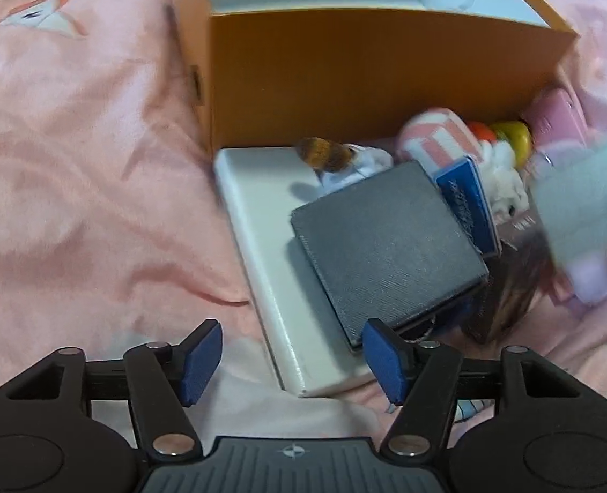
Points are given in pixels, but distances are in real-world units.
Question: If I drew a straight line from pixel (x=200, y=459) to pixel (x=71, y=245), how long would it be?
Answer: Approximately 139 millimetres.

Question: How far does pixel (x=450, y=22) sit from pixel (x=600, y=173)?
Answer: It comes to 126 millimetres.

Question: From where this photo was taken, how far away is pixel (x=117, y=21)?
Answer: The depth is 269 millimetres.

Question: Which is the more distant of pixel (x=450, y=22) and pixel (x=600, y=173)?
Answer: Pixel (x=450, y=22), I'd say.

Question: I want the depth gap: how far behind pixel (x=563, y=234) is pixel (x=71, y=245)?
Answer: 21 millimetres behind.

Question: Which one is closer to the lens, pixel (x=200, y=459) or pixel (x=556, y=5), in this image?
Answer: It looks like pixel (x=200, y=459) is nearer.

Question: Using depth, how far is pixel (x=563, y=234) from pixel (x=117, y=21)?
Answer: About 345 millimetres apart.

